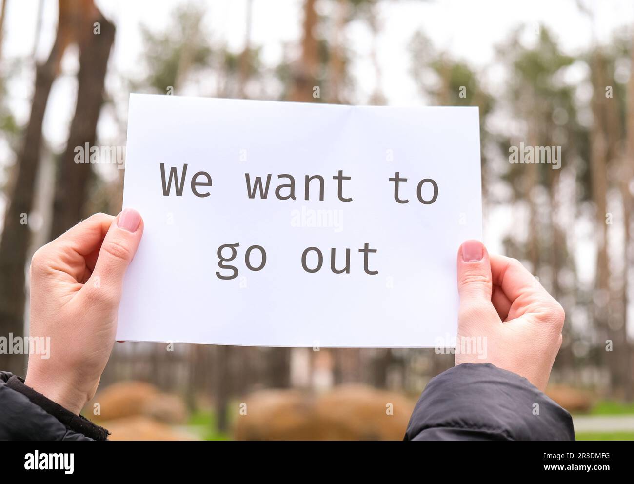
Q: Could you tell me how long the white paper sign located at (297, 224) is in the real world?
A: Best guess, 21.2cm.
